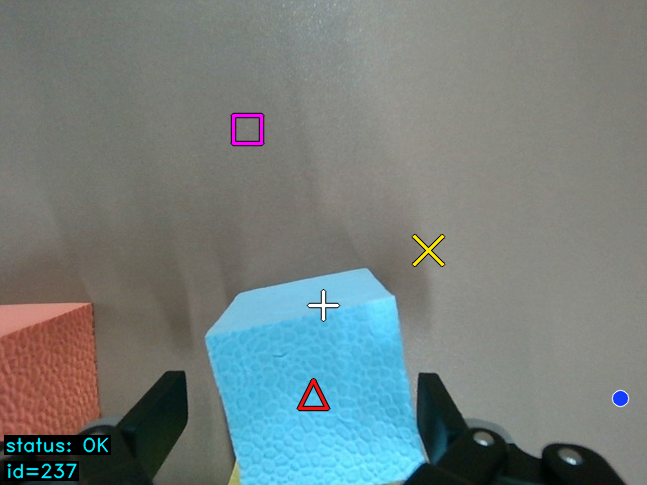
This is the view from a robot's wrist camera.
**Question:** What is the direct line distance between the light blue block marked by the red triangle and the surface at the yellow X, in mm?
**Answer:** 92 mm

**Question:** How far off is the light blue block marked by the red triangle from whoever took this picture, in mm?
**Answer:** 114 mm

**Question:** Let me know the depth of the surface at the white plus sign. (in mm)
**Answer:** 120 mm

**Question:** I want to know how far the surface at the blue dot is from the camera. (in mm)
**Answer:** 184 mm

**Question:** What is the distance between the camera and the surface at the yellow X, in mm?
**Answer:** 179 mm

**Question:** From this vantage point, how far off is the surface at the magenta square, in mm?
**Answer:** 171 mm

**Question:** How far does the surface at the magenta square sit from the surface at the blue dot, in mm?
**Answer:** 213 mm

